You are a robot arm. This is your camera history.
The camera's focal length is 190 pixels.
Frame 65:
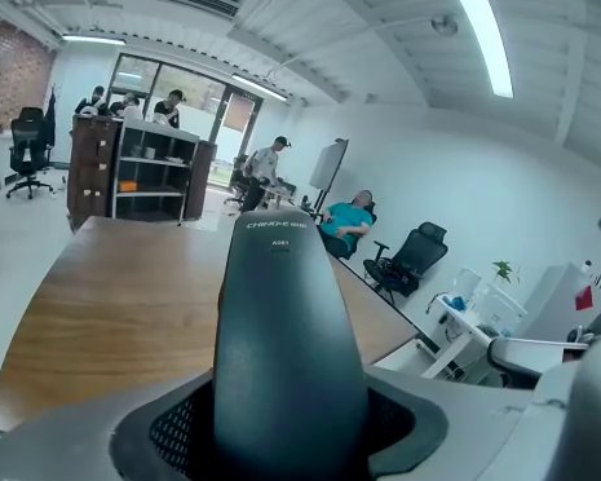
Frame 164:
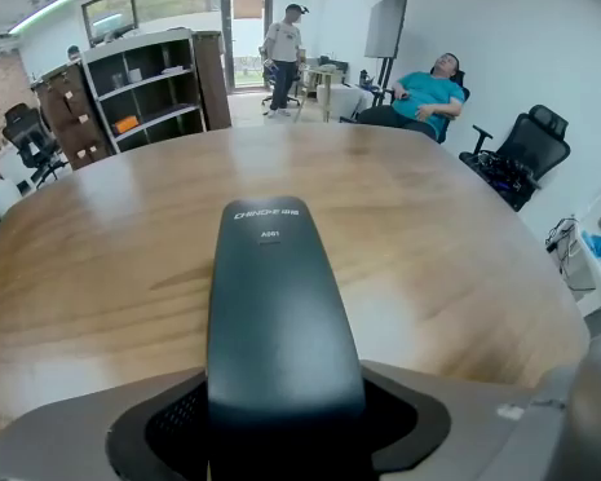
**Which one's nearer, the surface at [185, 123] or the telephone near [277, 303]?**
The telephone near [277, 303] is the nearer one.

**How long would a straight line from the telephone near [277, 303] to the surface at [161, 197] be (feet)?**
About 0.6 ft.

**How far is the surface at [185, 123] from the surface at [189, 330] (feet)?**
Roughly 6.6 ft in a straight line.

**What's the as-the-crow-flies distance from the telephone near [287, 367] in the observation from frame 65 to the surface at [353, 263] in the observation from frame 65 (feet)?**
That's roughly 9.3 ft.

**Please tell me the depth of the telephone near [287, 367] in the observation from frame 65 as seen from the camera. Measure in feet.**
Looks like 0.2 ft.

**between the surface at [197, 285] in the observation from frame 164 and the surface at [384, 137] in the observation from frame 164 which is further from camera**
The surface at [384, 137] in the observation from frame 164 is more distant.

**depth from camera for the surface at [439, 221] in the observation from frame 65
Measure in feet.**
I'd estimate 6.5 ft.

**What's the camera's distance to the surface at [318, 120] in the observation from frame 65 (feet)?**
12.1 ft from the camera.

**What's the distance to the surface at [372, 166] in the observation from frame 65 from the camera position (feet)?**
It's roughly 8.9 ft from the lens.

